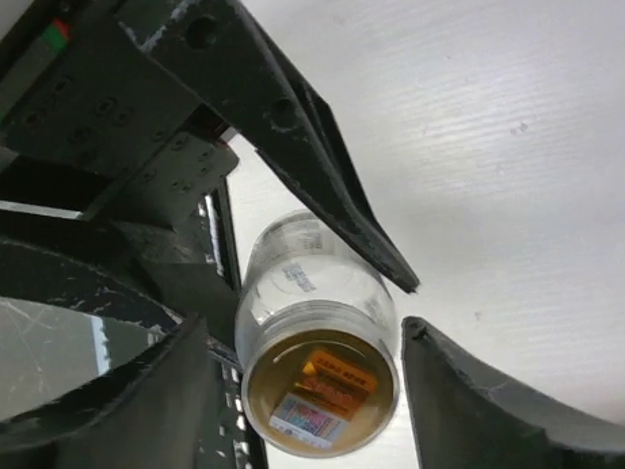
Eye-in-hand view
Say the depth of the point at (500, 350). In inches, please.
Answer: I'd estimate 11.3 in.
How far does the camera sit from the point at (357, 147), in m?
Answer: Approximately 0.327 m.
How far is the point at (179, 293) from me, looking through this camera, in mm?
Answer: The point at (179, 293) sits about 171 mm away.
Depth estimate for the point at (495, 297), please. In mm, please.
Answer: It's roughly 289 mm from the lens.
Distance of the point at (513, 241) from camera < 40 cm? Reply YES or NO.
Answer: YES
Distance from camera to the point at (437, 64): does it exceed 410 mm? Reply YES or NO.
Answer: NO
